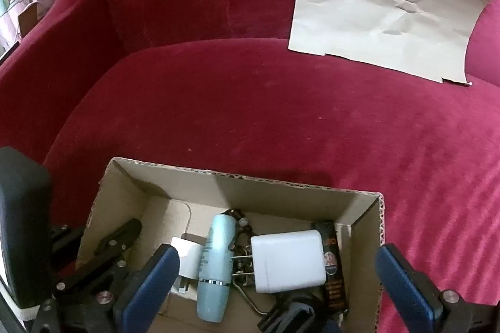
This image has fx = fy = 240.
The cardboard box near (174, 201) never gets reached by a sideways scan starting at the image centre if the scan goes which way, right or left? Right
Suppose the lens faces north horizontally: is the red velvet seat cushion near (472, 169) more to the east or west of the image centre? East
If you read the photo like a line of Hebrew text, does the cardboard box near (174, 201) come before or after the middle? After
